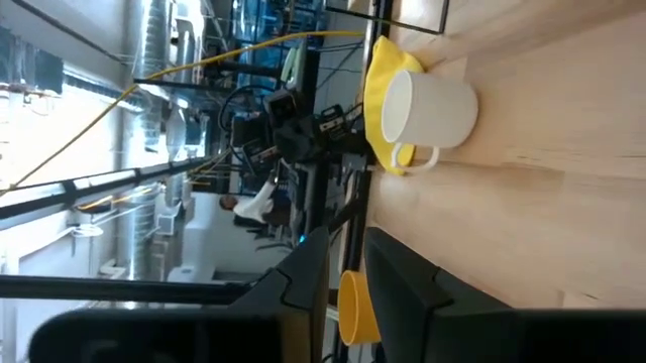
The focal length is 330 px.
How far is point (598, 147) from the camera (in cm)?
23.7
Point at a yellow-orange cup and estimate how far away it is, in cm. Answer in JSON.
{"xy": [357, 321], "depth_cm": 35.8}
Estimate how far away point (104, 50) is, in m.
3.252
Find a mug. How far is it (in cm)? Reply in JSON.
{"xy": [429, 110], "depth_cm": 35.6}
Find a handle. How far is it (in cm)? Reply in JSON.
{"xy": [411, 169], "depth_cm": 49.2}
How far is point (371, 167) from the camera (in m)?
0.702
